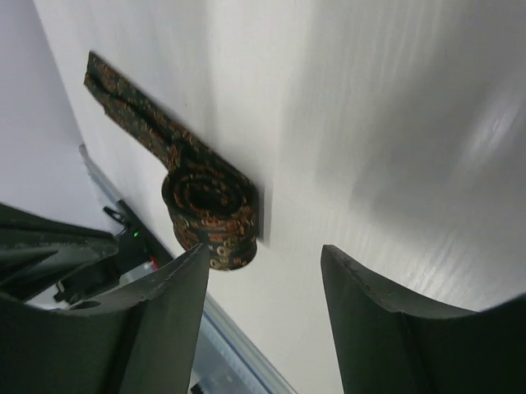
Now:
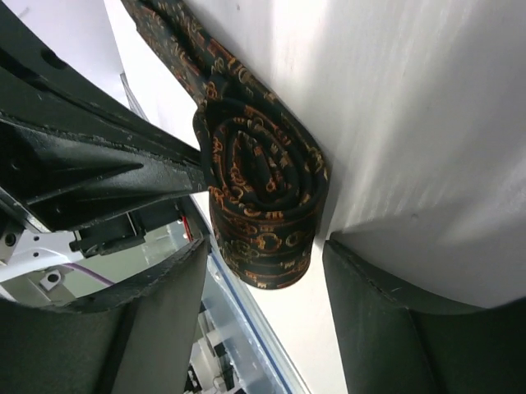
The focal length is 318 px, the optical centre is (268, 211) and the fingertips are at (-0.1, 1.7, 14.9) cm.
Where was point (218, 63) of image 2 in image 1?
[176, 134]
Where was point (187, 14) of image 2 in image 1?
[153, 106]
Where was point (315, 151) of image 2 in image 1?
[239, 175]
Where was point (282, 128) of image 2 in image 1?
[217, 169]
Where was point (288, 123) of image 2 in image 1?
[220, 166]
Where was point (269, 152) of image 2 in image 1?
[212, 185]
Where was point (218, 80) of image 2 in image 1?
[177, 144]
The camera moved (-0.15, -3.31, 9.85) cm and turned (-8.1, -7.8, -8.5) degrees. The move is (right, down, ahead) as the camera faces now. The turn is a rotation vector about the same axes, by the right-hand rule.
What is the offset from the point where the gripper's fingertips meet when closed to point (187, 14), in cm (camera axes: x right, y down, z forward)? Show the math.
Same point in image 1: (153, 106)
Lens distortion: small
Corrected for the turn = (153, 106) rotated by (8.1, 7.8, 8.5) degrees = (215, 45)
Shift in y = 45 - 14 = 31 px
Pixels from centre = 45 - 211 = -166 px
Depth = (focal length * move down - pixels from centre * move ahead) / shift = (318 * (-3.31) - (-166) * 9.85) / 31 = (-1052.58 - (-1635.1)) / 31 = 582.52 / 31 = 18.8 cm
Right of the camera ≈ -4.9 cm
Down from the camera ≈ -12.2 cm
From the fingertips = (right, down, depth) - fingertips = (-4.9, -12.2, 18.8) - (-0.1, 1.7, 14.9) = (-4.8, -13.9, 3.9) cm
Between the fingers? no
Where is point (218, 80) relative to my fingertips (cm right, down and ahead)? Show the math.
Same point in image 1: (177, 144)
Lens distortion: small, but there's too little parallax to triangulate reliably
Estimated depth ≈ 16.1 cm
Right of the camera ≈ -2.6 cm
Down from the camera ≈ -6.8 cm
From the fingertips = (right, down, depth) - fingertips = (-2.6, -6.8, 16.1) - (-0.1, 1.7, 14.9) = (-2.5, -8.5, 1.2) cm
Between the fingers? no
